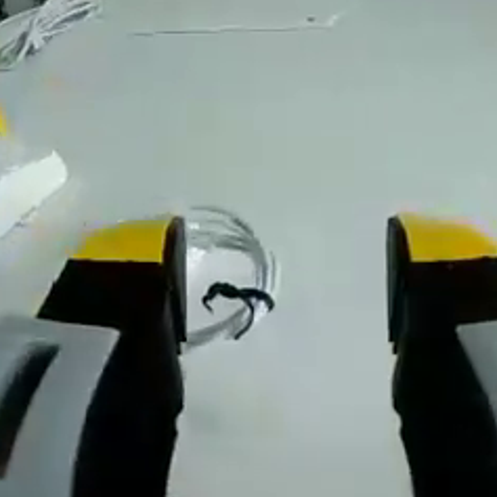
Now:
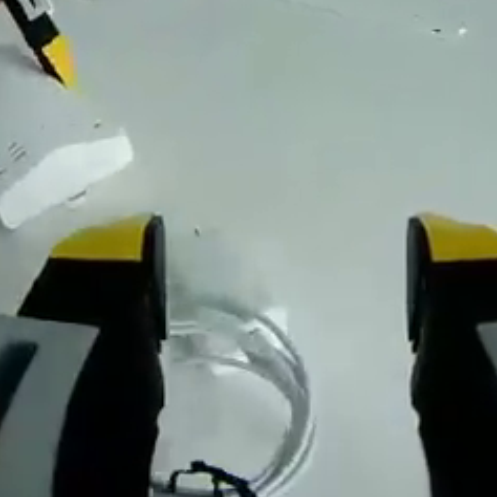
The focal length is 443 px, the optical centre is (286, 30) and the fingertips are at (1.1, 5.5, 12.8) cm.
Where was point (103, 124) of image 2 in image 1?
[39, 152]
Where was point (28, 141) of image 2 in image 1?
out of view
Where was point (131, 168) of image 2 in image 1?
[70, 182]
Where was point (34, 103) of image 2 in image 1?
out of view
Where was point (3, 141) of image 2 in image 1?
out of view
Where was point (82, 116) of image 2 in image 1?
[20, 152]
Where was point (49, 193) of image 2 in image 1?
[6, 215]
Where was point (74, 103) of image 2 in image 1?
[10, 145]
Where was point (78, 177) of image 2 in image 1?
[27, 197]
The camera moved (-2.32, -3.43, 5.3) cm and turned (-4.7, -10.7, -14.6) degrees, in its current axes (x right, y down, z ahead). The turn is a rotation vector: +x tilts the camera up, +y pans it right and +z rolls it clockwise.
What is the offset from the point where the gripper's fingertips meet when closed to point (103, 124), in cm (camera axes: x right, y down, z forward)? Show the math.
Same point in image 1: (39, 152)
Lens distortion: large, but it has little effect on this depth
Corrected for the turn = (39, 152) rotated by (4.7, 10.7, 14.6) degrees = (124, 56)
Disparity in y = 56 - 124 = -68 px
Pixels from centre = 56 - 30 = 26 px
Depth = (focal length × move down - pixels from centre × move ahead) / disparity = (443 × (-3.43) - 26 × 5.3) / (-68) = (-1519.49 - 137.8) / (-68) = -1657.29 / (-68) = 24.4 cm
Right of the camera ≈ -10.9 cm
Down from the camera ≈ 5.6 cm
From the fingertips = (right, down, depth) - fingertips = (-10.9, 5.6, 24.4) - (1.1, 5.5, 12.8) = (-12.0, 0.1, 11.6) cm
Between the fingers? no
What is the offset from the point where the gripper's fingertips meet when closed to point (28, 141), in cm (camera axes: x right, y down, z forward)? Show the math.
Same point in image 1: out of view, so can't triangulate
Estimated depth ≈ 21.1 cm
Right of the camera ≈ -14.4 cm
Down from the camera ≈ 6.2 cm
From the fingertips = (right, down, depth) - fingertips = (-14.4, 6.2, 21.1) - (1.1, 5.5, 12.8) = (-15.5, 0.7, 8.3) cm
Between the fingers? no
